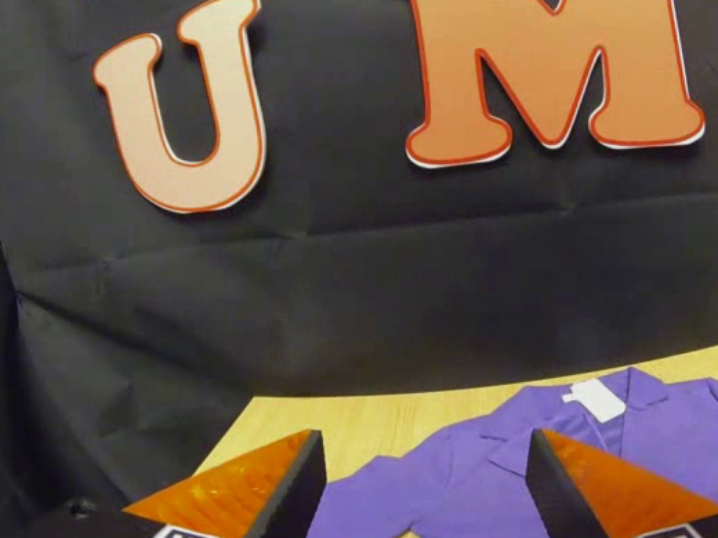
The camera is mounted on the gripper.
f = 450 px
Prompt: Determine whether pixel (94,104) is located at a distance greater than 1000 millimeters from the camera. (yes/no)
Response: no

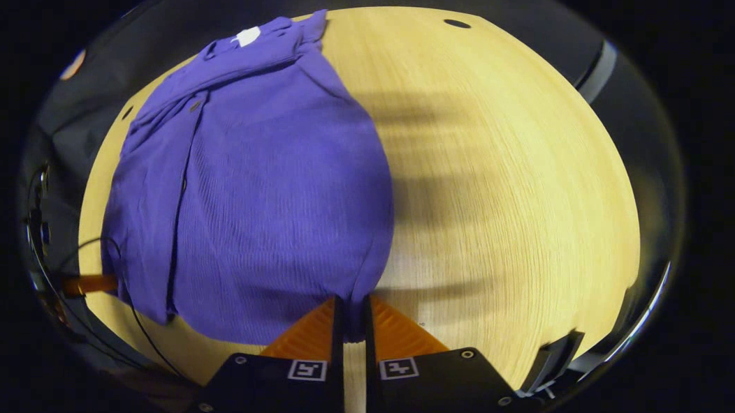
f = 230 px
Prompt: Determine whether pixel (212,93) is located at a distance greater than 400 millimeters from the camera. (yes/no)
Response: no

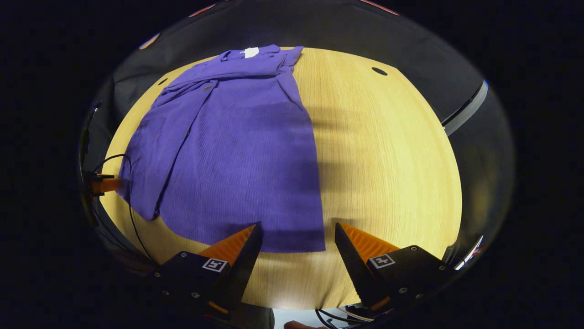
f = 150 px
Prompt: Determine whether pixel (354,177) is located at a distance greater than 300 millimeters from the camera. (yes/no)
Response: no

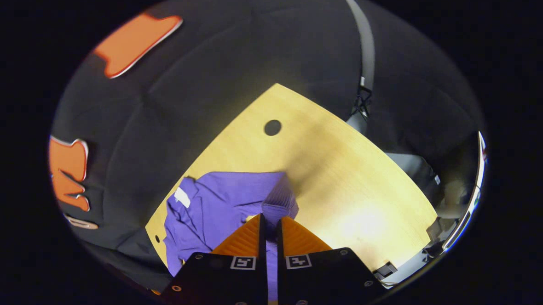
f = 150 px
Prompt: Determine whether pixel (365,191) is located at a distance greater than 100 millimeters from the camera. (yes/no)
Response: yes

